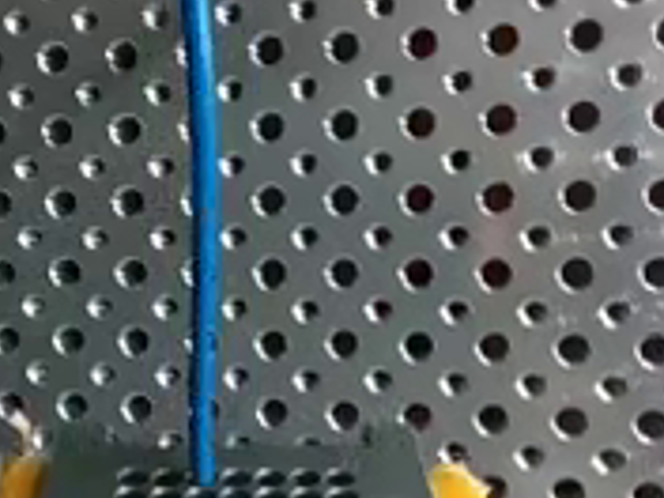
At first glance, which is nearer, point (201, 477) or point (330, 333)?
point (201, 477)

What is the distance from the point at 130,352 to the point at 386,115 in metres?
0.10

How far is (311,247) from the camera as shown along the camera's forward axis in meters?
0.31

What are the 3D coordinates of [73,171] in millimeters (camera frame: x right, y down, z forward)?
(-73, -22, 317)

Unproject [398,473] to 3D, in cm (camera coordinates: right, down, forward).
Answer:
(0.7, 2.4, 11.9)

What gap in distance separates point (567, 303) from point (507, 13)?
76 millimetres

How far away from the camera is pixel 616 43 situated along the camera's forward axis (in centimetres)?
29.5

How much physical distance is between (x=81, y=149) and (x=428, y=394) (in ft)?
0.39

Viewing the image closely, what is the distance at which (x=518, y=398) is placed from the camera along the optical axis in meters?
0.31

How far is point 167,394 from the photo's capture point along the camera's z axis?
32.1 centimetres

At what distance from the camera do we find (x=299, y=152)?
30.9cm

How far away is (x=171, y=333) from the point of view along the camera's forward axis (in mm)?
319

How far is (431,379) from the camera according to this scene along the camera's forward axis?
311mm

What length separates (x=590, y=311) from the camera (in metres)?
0.30

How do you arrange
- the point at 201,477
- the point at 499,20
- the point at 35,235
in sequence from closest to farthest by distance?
the point at 201,477 → the point at 499,20 → the point at 35,235

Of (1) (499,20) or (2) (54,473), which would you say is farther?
(1) (499,20)

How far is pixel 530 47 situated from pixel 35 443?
0.18 m

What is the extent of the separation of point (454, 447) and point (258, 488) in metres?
0.21

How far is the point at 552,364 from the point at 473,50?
8.4 centimetres

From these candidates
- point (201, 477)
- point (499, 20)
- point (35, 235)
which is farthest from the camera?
point (35, 235)

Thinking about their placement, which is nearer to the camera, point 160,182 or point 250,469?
point 250,469

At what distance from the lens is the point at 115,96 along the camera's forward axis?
1.028 ft

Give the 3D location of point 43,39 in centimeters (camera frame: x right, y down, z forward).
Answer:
(-8.0, -5.8, 31.4)
